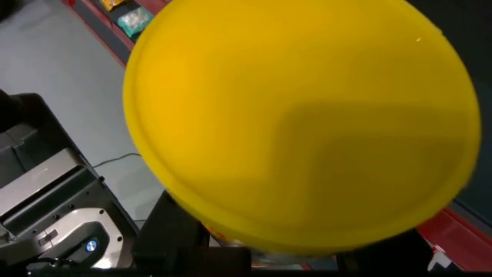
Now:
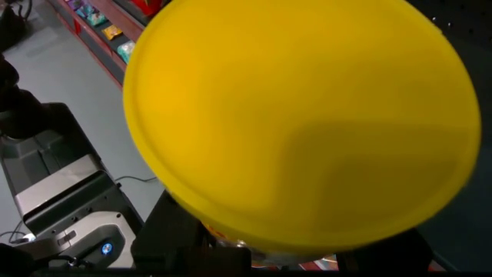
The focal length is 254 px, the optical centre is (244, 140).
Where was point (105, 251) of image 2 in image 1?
[90, 249]
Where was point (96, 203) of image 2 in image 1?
[78, 199]
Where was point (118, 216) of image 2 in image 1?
[101, 212]
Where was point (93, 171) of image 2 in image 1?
[72, 166]
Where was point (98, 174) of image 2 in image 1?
[78, 168]
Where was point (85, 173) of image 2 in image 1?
[64, 168]
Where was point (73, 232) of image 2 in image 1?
[54, 231]
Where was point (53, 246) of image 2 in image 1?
[34, 247]
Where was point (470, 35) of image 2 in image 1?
[456, 19]
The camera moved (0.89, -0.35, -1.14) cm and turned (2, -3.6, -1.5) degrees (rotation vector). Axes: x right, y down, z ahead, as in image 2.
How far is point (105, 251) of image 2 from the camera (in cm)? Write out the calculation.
Same point in image 1: (90, 249)
Lens distortion: small
Without the rotation = (90, 249) rotated by (-2, 3.6, 1.5) degrees = (106, 252)
Shift in x = 106 - 105 = 1 px, too small to triangulate
Depth by eye ≈ 41.6 cm
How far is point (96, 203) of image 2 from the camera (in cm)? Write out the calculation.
Same point in image 1: (78, 199)
Lens distortion: small
Without the rotation = (78, 199) rotated by (-2, 3.6, 1.5) degrees = (97, 202)
Shift in x = 97 - 96 = 1 px, too small to triangulate
Depth by eye ≈ 45.6 cm
